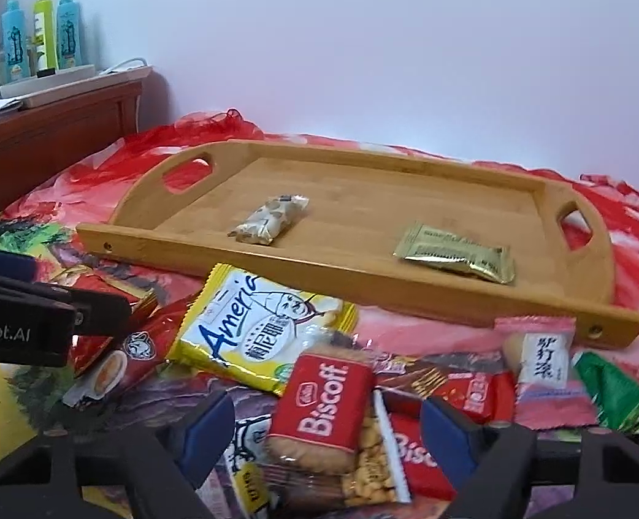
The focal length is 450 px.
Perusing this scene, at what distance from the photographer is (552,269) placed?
29.1 centimetres

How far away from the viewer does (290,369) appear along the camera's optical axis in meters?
0.21

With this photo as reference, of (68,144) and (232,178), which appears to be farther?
(68,144)

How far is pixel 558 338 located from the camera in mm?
203

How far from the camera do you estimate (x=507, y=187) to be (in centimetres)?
44.1

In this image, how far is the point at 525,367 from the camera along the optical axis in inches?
7.70

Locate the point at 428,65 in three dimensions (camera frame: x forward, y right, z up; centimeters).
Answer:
(64.4, 16.5, 30.0)

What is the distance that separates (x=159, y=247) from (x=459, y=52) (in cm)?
54.9

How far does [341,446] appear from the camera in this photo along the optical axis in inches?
6.37

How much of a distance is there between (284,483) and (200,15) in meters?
0.79

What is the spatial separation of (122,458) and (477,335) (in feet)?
0.66

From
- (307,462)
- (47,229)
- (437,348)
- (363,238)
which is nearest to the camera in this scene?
(307,462)

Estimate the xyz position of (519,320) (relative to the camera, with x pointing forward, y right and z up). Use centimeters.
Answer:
(22.8, 10.7, -3.2)

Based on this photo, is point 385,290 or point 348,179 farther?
point 348,179

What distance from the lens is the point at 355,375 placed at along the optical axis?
192mm

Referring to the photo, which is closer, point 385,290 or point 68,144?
point 385,290

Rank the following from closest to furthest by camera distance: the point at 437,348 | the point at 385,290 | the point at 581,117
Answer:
the point at 437,348, the point at 385,290, the point at 581,117

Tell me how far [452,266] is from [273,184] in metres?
0.21

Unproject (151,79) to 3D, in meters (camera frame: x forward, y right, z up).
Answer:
(0.801, -0.325, 0.352)

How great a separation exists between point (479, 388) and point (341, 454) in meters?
0.07

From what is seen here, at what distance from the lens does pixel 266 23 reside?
690 millimetres

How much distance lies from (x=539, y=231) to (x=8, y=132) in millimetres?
622

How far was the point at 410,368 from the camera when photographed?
20.4cm
